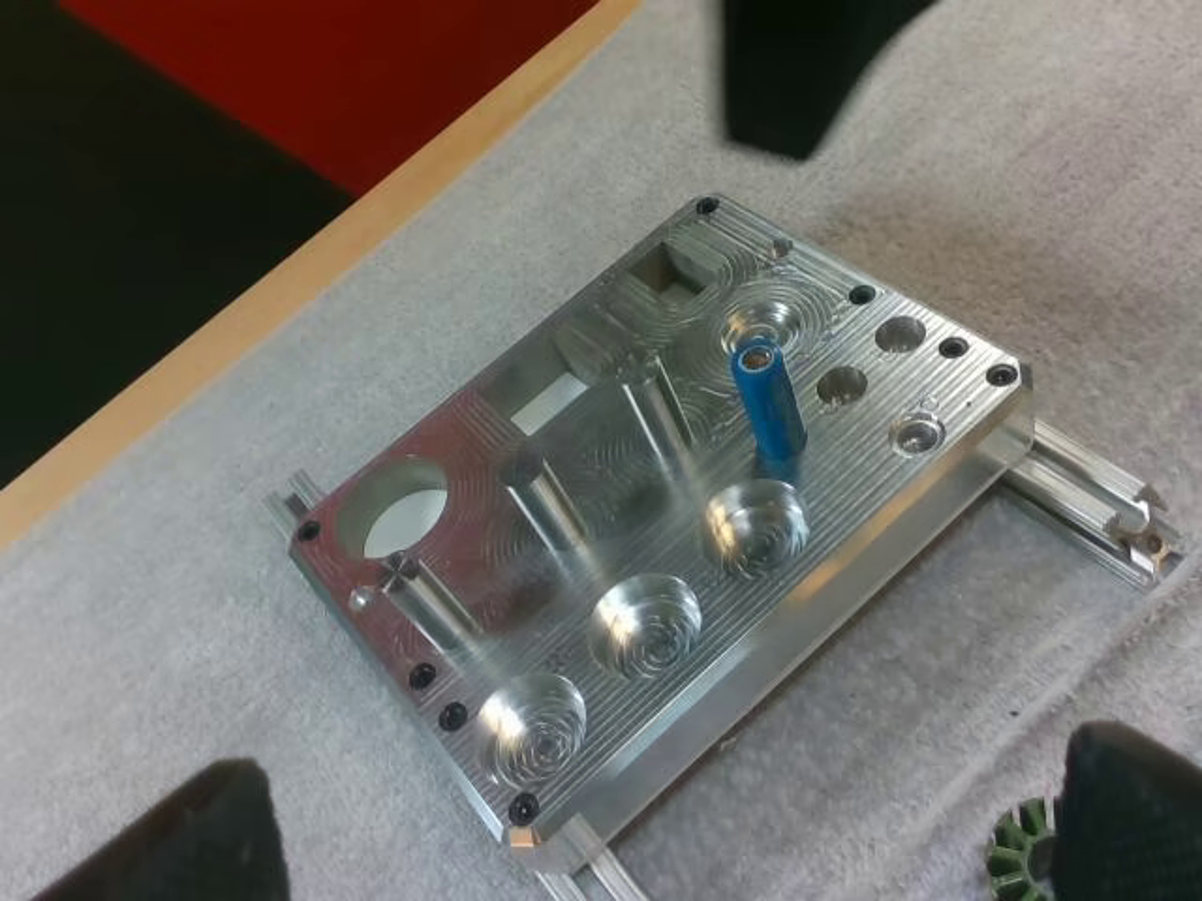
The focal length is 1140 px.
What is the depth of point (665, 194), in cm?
61.5
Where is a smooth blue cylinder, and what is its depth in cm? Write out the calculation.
Pixel: (757, 365)
Opposite edges: (744, 408), (793, 393)
Apparent size = sqrt((793 - 744)**2 + (408 - 393)**2) = 51 px
Physical size ~ 1.7 cm
Distance from the camera = focal length * physical size / apparent size = 1140 * 1.7 / 51 = 38.0 cm
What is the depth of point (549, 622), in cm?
40.8
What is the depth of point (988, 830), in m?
0.38
